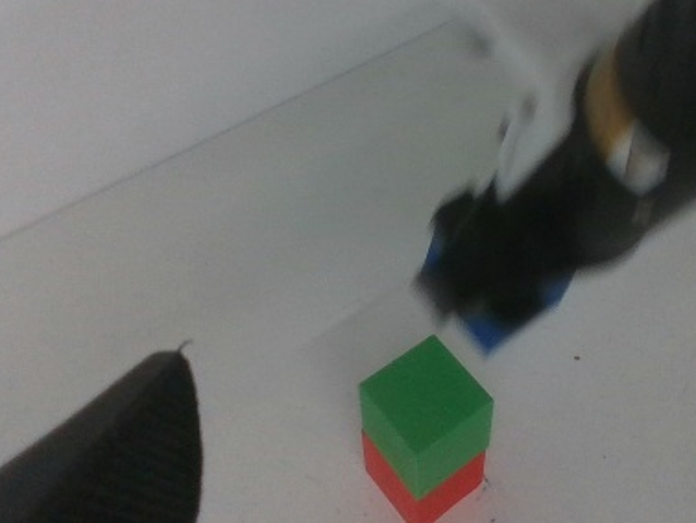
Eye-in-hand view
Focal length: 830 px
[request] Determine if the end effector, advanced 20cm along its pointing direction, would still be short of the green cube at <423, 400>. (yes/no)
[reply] yes
